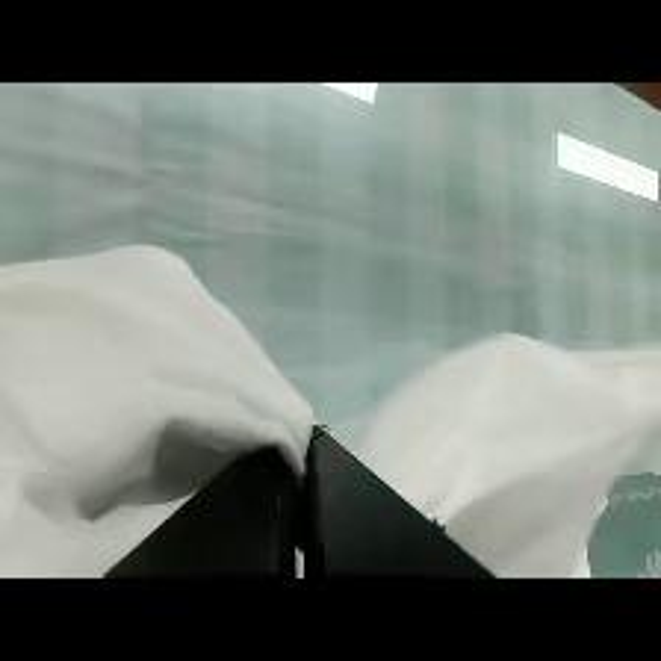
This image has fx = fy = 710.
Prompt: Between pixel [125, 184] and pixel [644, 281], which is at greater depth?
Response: My answer is pixel [644, 281].

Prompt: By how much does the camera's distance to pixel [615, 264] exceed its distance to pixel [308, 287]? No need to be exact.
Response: By about 24 centimetres.

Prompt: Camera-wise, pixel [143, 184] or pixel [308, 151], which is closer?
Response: Pixel [143, 184] is closest.

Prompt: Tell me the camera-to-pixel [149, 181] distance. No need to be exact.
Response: It's about 34 centimetres away.

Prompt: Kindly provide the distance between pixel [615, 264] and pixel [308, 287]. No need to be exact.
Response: Somewhere around 37 centimetres.

